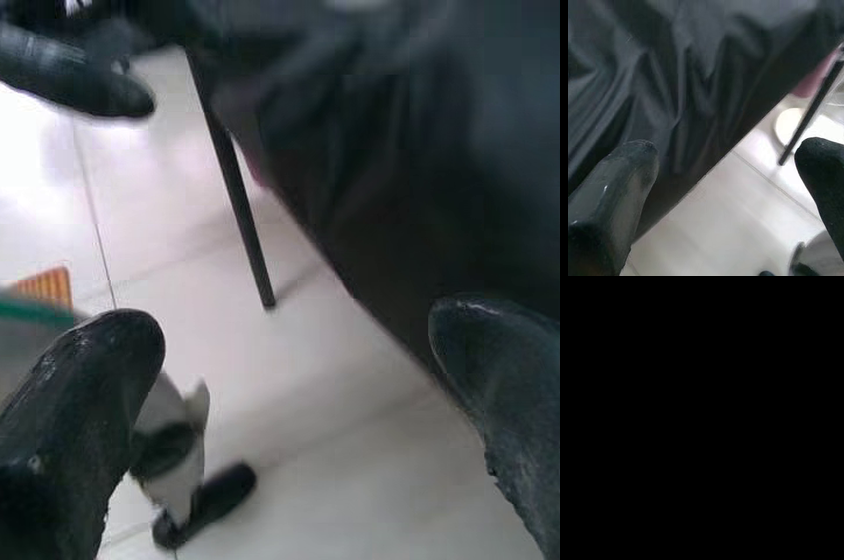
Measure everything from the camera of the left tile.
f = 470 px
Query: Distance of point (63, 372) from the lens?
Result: 6.9 cm.
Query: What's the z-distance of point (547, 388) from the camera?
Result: 7.2 cm.
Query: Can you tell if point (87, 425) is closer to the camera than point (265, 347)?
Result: Yes.
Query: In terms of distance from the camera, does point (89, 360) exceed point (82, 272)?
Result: No.
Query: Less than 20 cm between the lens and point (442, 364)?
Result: Yes.
